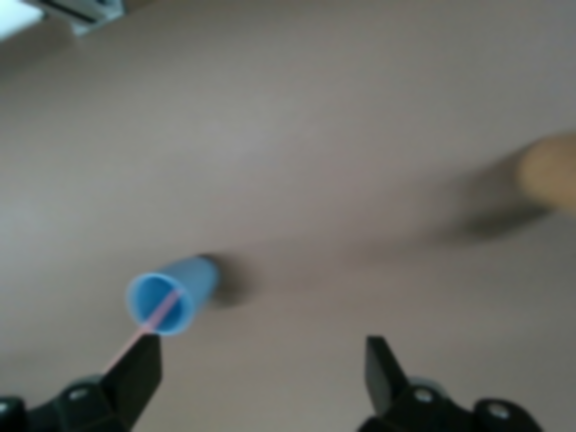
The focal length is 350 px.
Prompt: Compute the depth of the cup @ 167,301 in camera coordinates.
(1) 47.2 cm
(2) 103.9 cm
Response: (1)

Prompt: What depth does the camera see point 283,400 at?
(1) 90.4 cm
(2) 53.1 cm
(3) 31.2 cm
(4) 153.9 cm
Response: (2)

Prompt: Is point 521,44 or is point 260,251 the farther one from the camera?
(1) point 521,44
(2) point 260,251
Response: (2)

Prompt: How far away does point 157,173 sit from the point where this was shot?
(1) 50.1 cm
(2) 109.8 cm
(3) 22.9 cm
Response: (1)

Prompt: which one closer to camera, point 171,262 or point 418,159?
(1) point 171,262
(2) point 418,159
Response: (2)

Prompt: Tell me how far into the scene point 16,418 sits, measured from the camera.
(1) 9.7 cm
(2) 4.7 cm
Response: (1)

